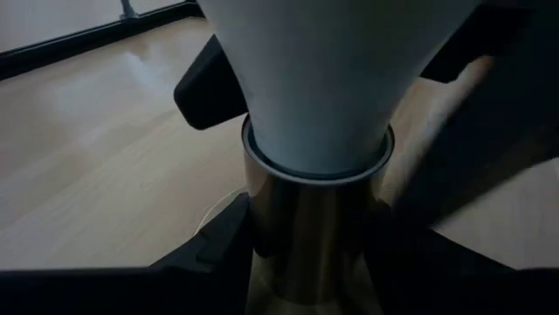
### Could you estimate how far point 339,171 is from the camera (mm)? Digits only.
69

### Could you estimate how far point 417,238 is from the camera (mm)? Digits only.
72

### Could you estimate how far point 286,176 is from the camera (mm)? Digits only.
69

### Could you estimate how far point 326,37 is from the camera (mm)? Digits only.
45

